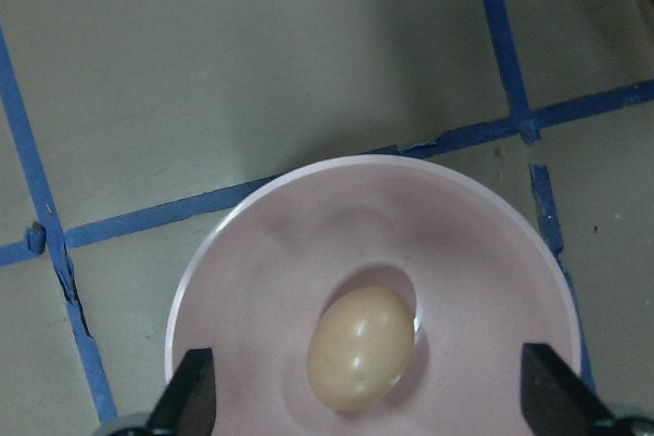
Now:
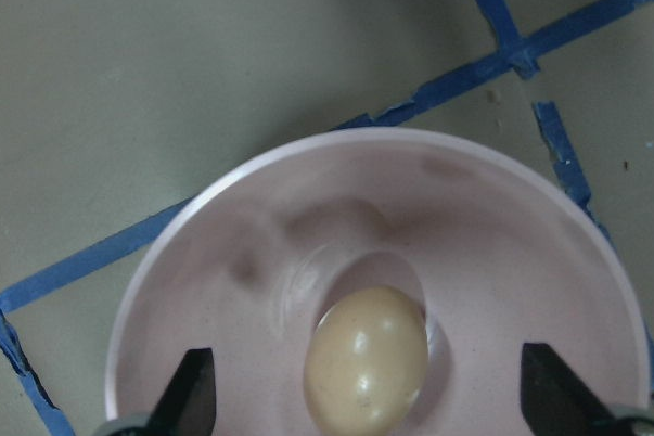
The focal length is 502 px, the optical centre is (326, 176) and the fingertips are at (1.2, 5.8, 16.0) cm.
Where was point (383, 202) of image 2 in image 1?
[396, 218]
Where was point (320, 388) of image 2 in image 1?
[325, 359]
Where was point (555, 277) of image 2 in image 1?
[523, 303]
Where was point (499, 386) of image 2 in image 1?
[463, 385]
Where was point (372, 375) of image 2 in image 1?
[367, 356]
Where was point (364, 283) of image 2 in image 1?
[370, 282]
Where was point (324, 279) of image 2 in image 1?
[337, 273]
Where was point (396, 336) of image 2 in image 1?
[390, 329]
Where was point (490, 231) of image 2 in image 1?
[479, 258]
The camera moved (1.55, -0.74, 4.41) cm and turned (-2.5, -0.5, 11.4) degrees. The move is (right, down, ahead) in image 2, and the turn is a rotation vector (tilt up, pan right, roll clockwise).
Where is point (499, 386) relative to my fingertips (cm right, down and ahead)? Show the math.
Same point in image 1: (463, 385)
Lens distortion: small
Corrected for the turn = (463, 385) rotated by (2.5, 0.5, -11.4) degrees = (502, 329)
Shift in y = 329 - 386 = -57 px
Pixels from centre = 329 - 176 = 153 px
Depth = (focal length × move down - pixels from centre × move ahead) / shift = (502 × (-0.74) - 153 × 4.41) / (-57) = (-371.48 - 674.73) / (-57) = -1046.21 / (-57) = 18.4 cm
Right of the camera = (x - centre x) × depth / focal length = (499 - 326) × 18.4 / 502 = 6.3 cm
Down from the camera = (y - centre y) × depth / focal length = (386 - 176) × 18.4 / 502 = 7.7 cm
Offset = (right, down, depth) - fingertips = (6.3, 7.7, 18.4) - (1.2, 5.8, 16.0) = (5.1, 1.9, 2.4) cm
Between the fingers? no
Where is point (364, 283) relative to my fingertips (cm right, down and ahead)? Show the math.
Same point in image 1: (370, 282)
Lens distortion: small
Corrected for the turn = (370, 282) rotated by (2.5, 0.5, -11.4) degrees = (392, 248)
Shift in y = 248 - 283 = -35 px
Pixels from centre = 248 - 176 = 72 px
Depth = (focal length × move down - pixels from centre × move ahead) / shift = (502 × (-0.74) - 72 × 4.41) / (-35) = (-371.48 - 317.52) / (-35) = -689 / (-35) = 19.7 cm
Right of the camera = (x - centre x) × depth / focal length = (364 - 326) × 19.7 / 502 = 1.5 cm
Down from the camera = (y - centre y) × depth / focal length = (283 - 176) × 19.7 / 502 = 4.2 cm
Offset = (right, down, depth) - fingertips = (1.5, 4.2, 19.7) - (1.2, 5.8, 16.0) = (0.3, -1.6, 3.7) cm
Between the fingers? no
